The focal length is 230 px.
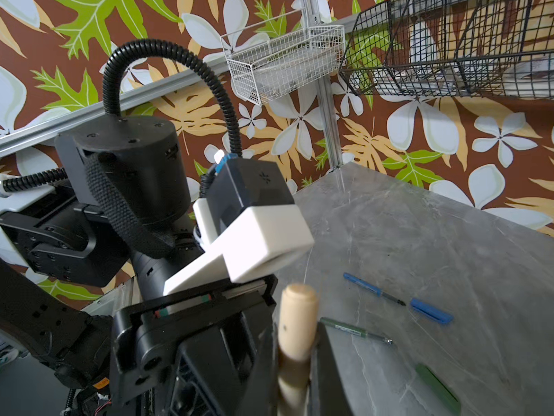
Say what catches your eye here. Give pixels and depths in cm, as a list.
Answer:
- blue cap (431, 309): 36.8 cm
- green pen (354, 329): 38.6 cm
- tan pen cap (297, 313): 7.3 cm
- green cap (437, 388): 29.6 cm
- blue pen (374, 288): 43.1 cm

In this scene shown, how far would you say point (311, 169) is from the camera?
0.873 meters

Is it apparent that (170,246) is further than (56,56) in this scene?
No

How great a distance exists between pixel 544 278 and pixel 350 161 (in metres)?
0.571

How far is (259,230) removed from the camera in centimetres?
9.1

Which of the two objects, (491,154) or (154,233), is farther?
(491,154)

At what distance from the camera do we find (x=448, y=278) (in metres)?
0.406

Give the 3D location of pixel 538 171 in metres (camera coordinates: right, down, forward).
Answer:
(0.452, -0.059, 0.384)

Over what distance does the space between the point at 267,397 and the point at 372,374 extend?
0.359 metres

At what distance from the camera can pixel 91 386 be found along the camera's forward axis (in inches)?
16.28

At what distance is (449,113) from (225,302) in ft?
1.842

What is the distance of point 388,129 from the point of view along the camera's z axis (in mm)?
625

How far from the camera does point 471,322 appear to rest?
0.345 metres

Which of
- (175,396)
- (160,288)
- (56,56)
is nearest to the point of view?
(175,396)

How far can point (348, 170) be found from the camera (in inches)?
31.25

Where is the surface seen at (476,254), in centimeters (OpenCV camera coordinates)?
(37.5, 8.0, 42.2)

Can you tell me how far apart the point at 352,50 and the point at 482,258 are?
1.717 feet

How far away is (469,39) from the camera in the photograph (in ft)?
1.227
